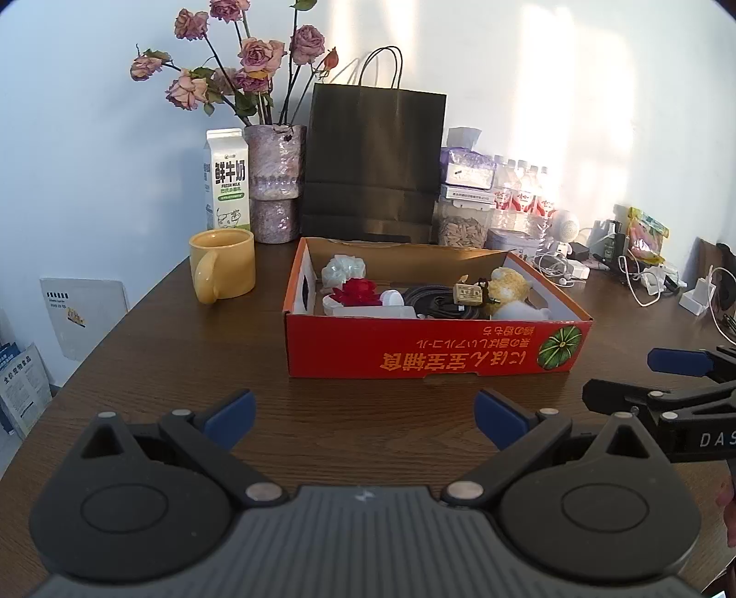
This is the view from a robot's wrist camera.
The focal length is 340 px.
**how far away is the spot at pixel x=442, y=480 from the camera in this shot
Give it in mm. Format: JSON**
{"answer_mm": 228}

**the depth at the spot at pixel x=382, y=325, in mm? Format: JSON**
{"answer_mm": 294}

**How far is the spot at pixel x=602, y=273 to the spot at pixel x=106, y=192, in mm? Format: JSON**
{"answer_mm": 1330}

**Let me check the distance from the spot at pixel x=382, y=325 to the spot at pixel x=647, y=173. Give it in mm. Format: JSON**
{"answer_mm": 998}

